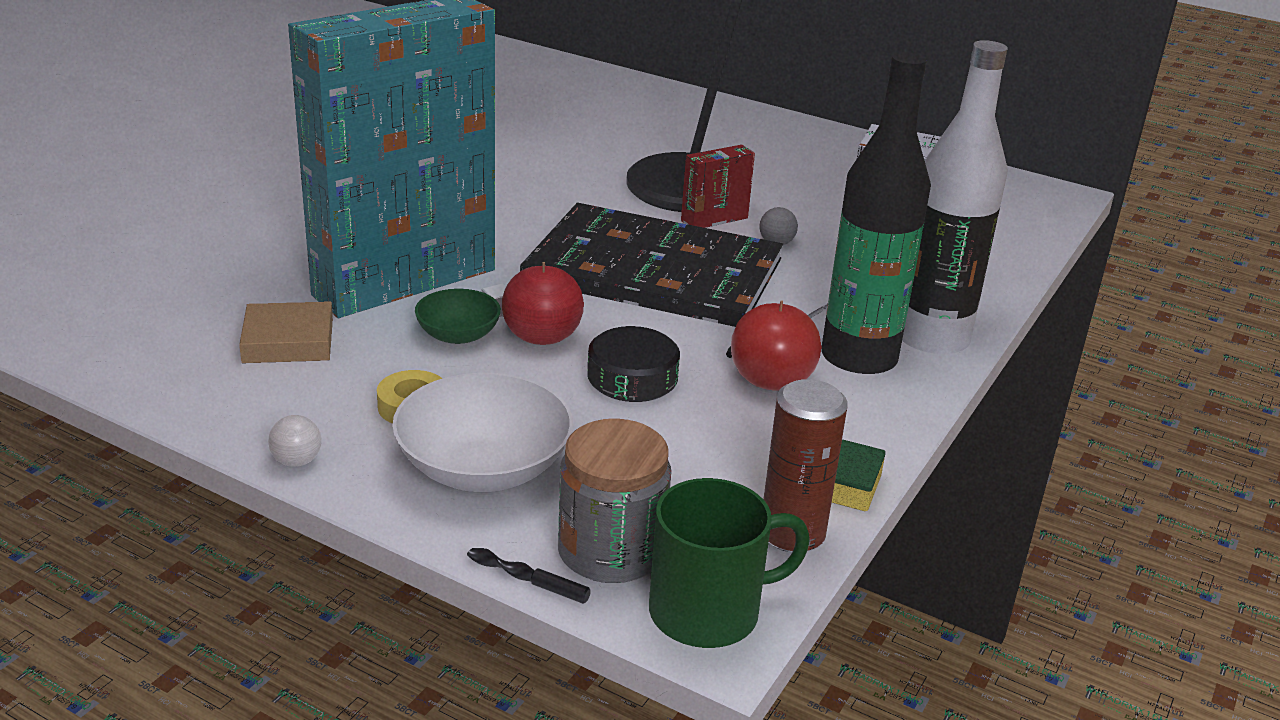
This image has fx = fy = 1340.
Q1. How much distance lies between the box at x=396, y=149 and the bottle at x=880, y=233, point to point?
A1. 0.46 m

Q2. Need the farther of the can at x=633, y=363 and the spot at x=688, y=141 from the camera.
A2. the spot at x=688, y=141

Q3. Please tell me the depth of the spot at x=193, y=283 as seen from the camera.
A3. 1.37 m

